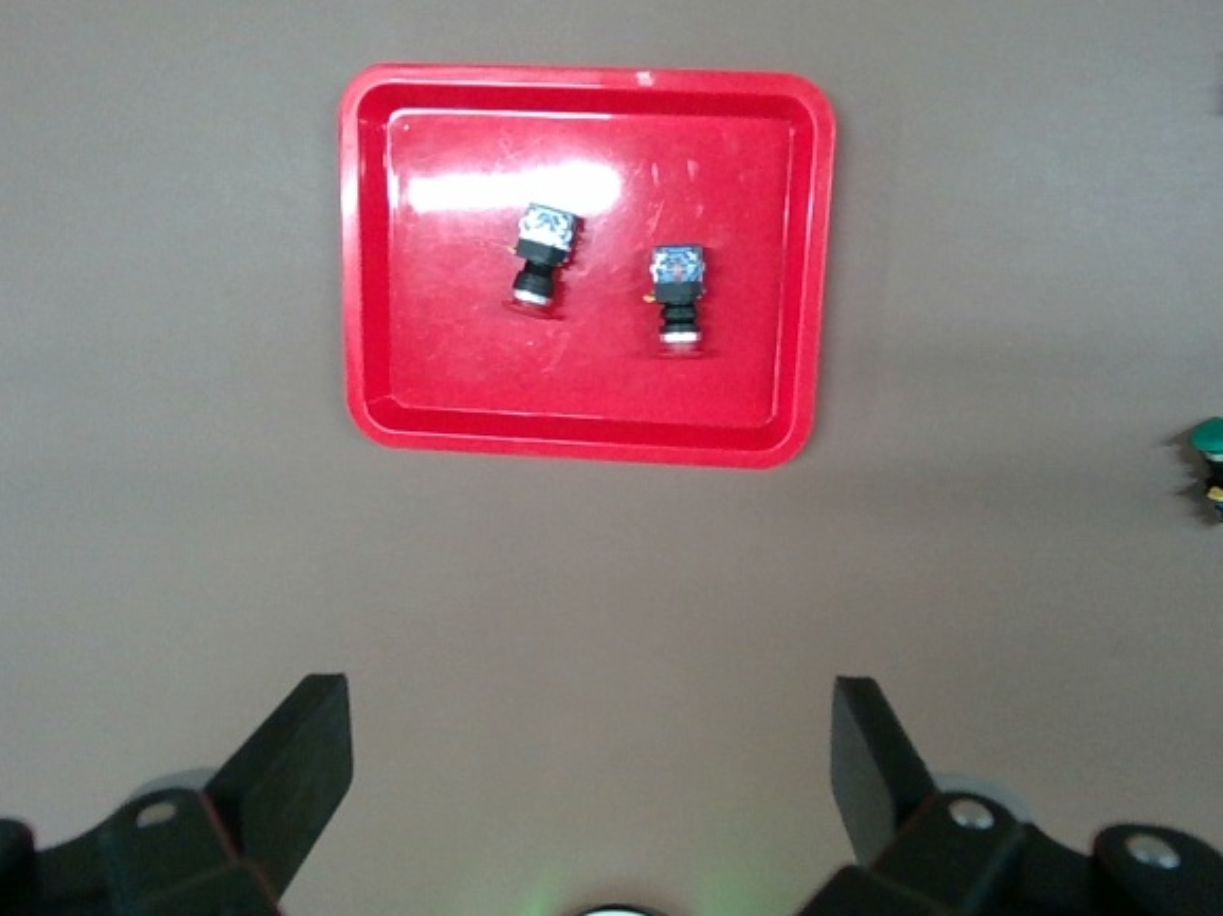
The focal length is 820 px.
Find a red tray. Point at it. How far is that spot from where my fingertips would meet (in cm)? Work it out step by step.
Where the fingertips would meet: at (592, 727), depth ≈ 16.4 cm
Red tray: at (714, 159), depth ≈ 56.9 cm
Forward = object depth − fingertip depth = 56.9 − 16.4 = 40.5 cm
Right of the fingertips ≈ 5.9 cm
Down from the fingertips ≈ -24.1 cm
Straight-line distance = √(forward² + right² + down²) = √(40.5² + 5.9² + (-24.1)²) = 47.5 cm
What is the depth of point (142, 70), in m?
0.582
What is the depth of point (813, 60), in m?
0.553
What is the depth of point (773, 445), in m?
0.578
